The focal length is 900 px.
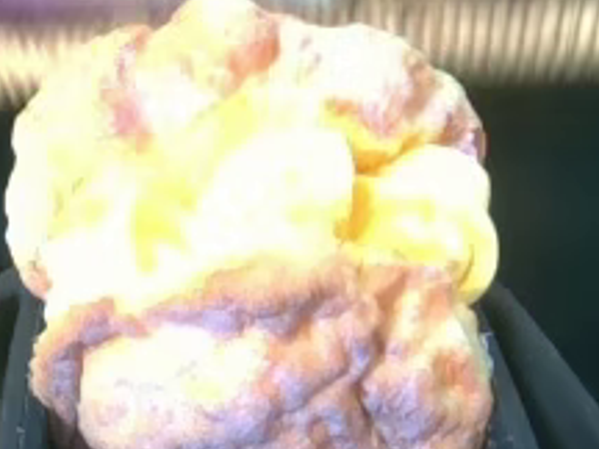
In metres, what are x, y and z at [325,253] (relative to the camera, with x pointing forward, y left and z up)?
(0.091, -0.002, -0.003)

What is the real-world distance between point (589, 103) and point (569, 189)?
0.83 inches

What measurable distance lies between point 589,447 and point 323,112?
0.04m

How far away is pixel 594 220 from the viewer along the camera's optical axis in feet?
0.78

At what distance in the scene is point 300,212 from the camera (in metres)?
0.09

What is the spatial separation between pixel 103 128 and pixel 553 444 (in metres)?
0.06

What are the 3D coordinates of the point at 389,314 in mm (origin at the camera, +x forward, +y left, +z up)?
(92, -9, -9)

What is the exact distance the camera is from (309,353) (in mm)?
87

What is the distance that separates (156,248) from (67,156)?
0.054 ft

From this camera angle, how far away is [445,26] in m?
0.17

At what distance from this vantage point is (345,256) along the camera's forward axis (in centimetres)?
9.2

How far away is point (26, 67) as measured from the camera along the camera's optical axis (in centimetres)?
16.6

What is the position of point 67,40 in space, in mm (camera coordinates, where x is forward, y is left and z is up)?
(172, 44, 35)

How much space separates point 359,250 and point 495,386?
0.02 metres

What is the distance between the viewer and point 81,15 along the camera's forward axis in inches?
7.58

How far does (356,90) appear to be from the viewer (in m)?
0.10

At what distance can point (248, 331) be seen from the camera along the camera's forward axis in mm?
86

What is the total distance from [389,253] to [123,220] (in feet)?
0.09
